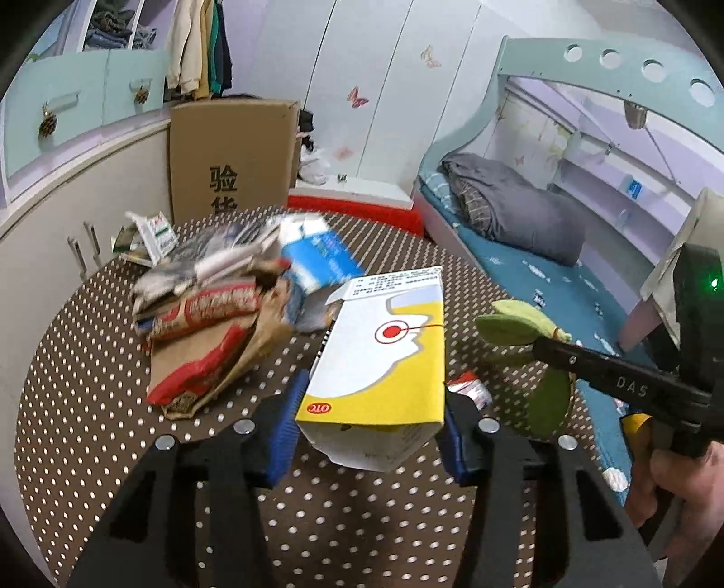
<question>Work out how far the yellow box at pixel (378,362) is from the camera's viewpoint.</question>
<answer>~0.102 m</answer>
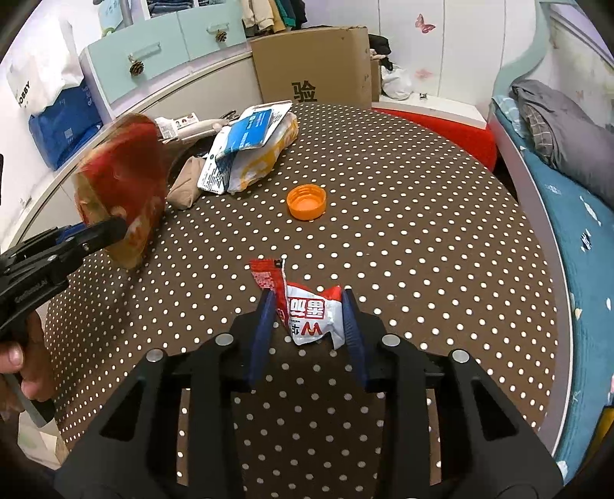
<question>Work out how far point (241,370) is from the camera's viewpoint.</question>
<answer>~0.063 m</answer>
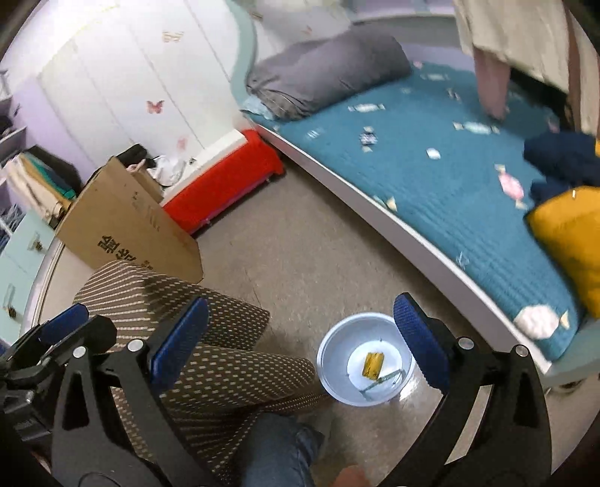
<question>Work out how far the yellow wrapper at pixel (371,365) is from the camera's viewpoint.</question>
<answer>~0.640 m</answer>
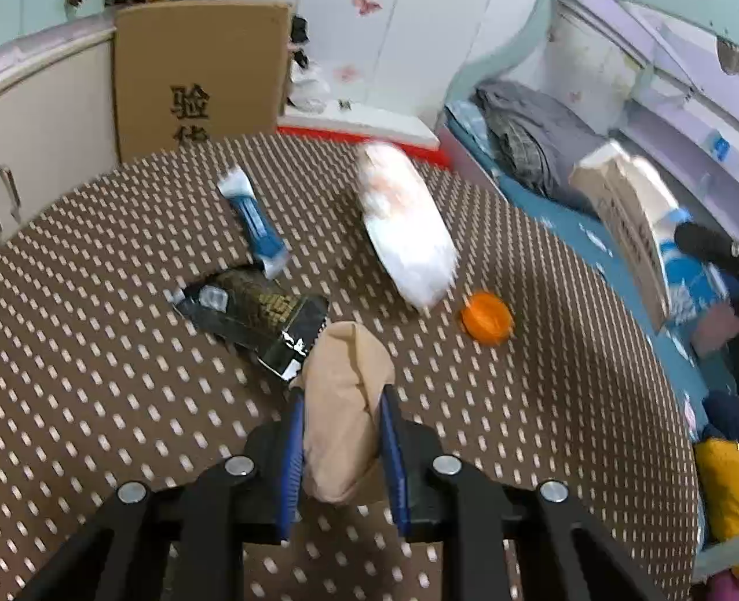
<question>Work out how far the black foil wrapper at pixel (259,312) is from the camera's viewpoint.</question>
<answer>~0.152 m</answer>
